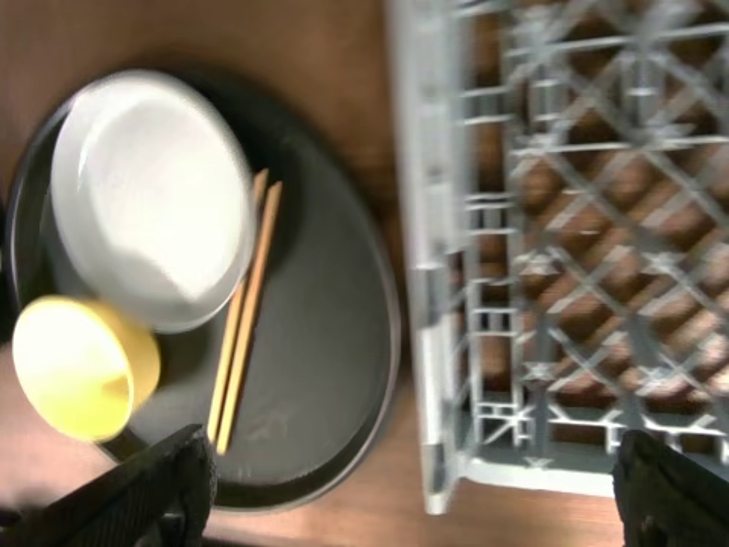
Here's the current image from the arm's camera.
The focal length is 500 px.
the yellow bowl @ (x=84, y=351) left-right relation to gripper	Left
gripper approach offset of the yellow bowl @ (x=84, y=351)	28.5 centimeters
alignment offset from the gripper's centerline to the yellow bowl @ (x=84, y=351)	28.7 centimeters to the left, 16.9 centimeters down
